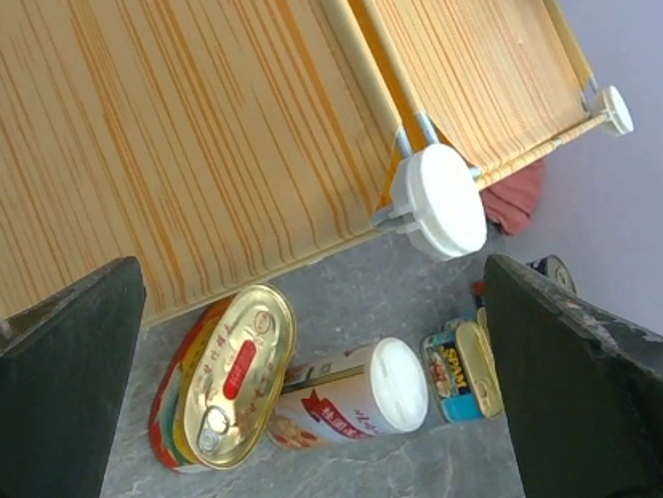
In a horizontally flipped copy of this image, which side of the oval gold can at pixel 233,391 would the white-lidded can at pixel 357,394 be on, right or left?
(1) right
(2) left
(2) left
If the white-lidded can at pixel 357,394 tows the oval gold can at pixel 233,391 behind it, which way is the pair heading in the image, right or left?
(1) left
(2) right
(2) right
